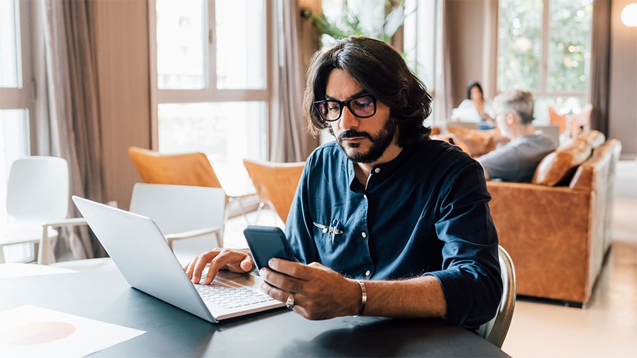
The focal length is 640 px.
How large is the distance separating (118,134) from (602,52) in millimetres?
8820

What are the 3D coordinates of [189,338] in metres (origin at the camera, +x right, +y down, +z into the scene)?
(-0.22, 0.27, 1.07)

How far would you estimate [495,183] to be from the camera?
3680 millimetres

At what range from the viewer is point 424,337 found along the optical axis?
1092mm

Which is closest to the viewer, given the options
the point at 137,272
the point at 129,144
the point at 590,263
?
the point at 137,272

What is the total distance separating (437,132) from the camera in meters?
5.46

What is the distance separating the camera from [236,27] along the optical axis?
5.95 metres

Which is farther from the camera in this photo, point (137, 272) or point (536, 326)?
point (536, 326)

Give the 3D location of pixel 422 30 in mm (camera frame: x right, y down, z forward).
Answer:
(1710, -2442, 10516)

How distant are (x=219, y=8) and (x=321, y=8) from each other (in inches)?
58.6

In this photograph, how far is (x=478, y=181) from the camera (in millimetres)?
1416

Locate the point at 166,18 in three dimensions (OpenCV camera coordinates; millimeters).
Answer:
(-1184, -1251, 4965)

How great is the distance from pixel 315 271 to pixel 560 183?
9.30ft

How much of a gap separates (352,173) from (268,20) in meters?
4.75

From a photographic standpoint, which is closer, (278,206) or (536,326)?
(536,326)

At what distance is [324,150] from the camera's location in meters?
1.77

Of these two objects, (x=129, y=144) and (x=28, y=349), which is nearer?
(x=28, y=349)

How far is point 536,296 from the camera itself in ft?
12.1

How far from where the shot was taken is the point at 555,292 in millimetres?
3598

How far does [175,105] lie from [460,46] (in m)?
7.30

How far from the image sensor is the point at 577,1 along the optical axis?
35.3 feet

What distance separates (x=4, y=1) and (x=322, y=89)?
102 inches

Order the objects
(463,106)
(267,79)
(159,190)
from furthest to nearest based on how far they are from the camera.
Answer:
(463,106), (267,79), (159,190)
